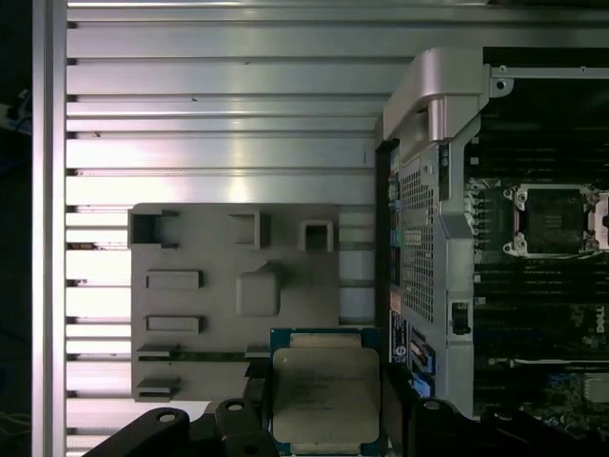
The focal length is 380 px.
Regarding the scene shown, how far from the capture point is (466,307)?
23.0 cm

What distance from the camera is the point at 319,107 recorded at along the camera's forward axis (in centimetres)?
40.0

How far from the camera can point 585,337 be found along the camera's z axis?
37.9 cm

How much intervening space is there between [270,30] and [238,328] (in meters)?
0.32

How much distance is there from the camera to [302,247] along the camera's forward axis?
35.8 cm

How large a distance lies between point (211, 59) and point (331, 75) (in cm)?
13.0

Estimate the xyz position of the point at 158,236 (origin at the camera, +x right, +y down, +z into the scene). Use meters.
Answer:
(-0.153, 0.004, 0.393)

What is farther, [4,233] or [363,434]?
[4,233]

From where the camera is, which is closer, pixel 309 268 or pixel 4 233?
pixel 309 268

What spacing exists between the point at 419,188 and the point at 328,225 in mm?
97

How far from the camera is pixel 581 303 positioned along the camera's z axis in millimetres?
379

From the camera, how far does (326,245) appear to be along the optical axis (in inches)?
14.45

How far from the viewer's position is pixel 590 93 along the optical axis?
280 mm

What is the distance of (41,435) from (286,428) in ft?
1.30

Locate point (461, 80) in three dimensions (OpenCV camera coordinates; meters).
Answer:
(0.097, -0.094, 0.230)

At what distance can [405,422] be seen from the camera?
4.42 inches

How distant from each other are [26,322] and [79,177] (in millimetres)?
1084

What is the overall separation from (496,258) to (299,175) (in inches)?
8.62

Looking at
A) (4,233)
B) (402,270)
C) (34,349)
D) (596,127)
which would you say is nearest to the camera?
(402,270)

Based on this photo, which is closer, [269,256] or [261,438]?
[261,438]

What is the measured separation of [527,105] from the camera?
31.0cm

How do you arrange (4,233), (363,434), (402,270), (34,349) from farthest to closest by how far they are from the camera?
(4,233)
(34,349)
(402,270)
(363,434)

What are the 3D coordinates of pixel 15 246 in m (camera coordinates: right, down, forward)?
(-0.922, 0.041, 1.187)
